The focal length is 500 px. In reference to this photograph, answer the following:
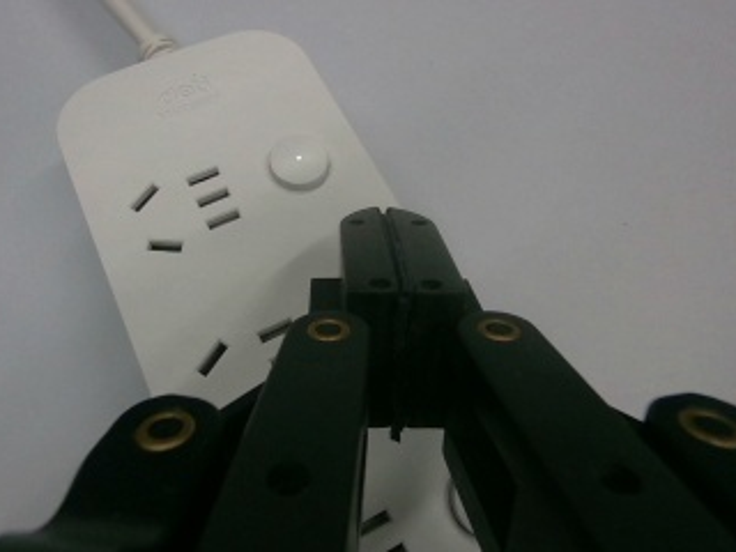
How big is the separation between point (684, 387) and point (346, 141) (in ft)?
0.38

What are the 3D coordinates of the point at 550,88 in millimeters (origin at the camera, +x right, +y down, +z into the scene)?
(65, -67, 181)

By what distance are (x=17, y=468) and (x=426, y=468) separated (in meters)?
0.10

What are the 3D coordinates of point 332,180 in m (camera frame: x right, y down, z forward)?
(-0.009, -0.024, 0.123)

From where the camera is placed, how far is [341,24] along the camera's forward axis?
185 mm

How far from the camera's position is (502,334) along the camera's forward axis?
3.06 inches

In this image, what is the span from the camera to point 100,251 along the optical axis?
4.37 inches

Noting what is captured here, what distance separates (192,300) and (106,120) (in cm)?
5.5

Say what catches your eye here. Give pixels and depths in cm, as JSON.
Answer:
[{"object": "round white button", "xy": [300, 164], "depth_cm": 12.2}, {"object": "strip", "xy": [205, 217], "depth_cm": 11.6}]

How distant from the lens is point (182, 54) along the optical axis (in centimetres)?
13.4

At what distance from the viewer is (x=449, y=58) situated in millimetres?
183

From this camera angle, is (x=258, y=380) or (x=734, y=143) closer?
(x=258, y=380)

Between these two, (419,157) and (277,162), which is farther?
(419,157)

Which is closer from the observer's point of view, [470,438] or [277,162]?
[470,438]

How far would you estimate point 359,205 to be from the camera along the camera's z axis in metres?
0.12

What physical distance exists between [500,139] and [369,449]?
12.1 cm

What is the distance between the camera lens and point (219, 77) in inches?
5.19

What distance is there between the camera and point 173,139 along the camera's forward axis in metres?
0.12
